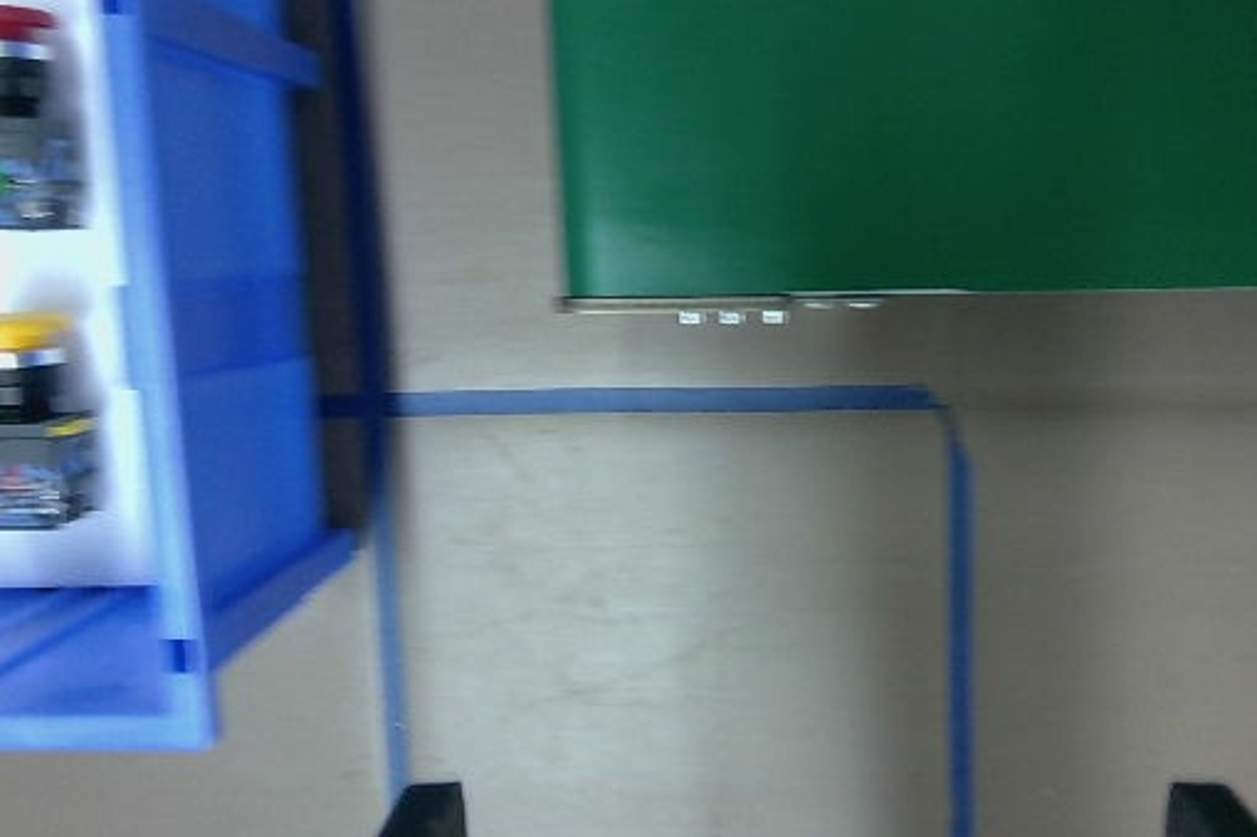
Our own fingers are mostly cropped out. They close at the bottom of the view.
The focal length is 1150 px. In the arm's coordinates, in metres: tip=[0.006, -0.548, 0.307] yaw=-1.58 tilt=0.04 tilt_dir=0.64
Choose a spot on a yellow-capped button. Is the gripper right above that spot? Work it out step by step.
Yellow-capped button: pixel (8, 329)
Where the gripper would land: (794, 474)
Error right in the picture ≈ -0.282 m
Error up in the picture ≈ 0.067 m
Picture right, in the arm's axes = (cos(yaw), sin(yaw)) = (cos(-1.58), sin(-1.58)) = (-0.009, -1.000)
Picture up, in the arm's axes = (-sin(yaw), cos(yaw)) = (1.000, -0.009)
Move = error right × picture right + error up × picture up = -0.282 × (-0.009, -1.000) + 0.067 × (1.000, -0.009) = (0.070, 0.281) m
Goal = tip + move = (0.006, -0.548) + (0.070, 0.281) = (0.076, -0.267) m
Distance to move = √(0.070² + 0.281²) = 0.290 m
Lined up (within 0.02 m)? 0.290 ≥ 0.02, so no
